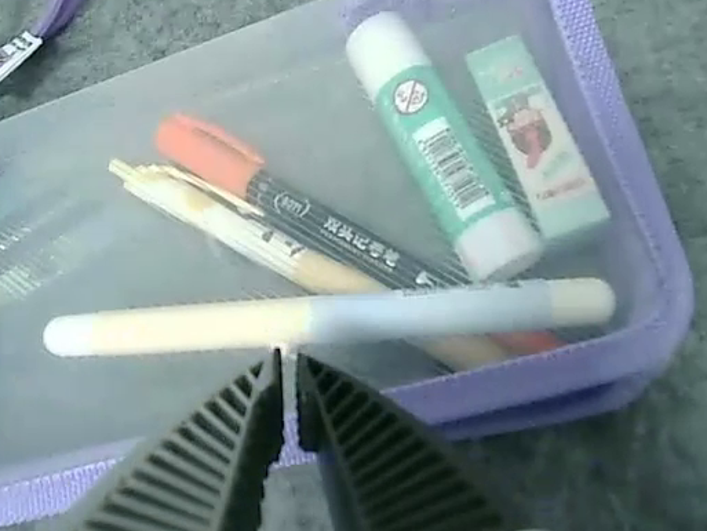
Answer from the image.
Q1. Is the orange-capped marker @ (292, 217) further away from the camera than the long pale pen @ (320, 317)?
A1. yes

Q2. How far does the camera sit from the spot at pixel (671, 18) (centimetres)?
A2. 18.3 centimetres

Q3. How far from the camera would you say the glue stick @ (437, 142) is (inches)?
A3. 6.6 inches

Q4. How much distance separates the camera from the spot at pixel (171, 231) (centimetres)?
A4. 19.2 centimetres

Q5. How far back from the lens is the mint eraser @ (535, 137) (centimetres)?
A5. 16.9 centimetres

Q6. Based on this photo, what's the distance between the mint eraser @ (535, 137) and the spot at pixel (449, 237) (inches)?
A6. 1.4 inches

